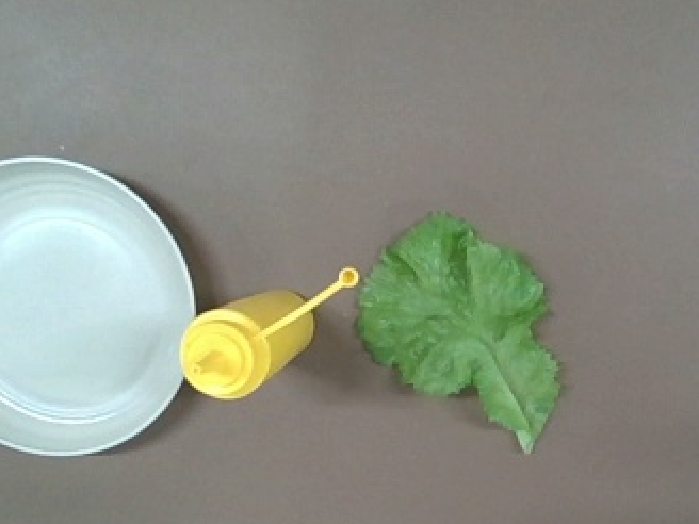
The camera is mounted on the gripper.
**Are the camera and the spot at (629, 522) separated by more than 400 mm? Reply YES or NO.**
YES

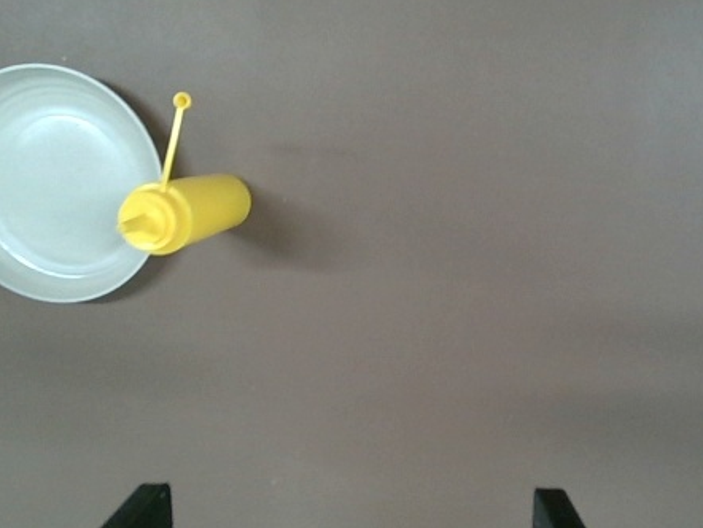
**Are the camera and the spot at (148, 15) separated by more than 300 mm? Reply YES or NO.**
YES

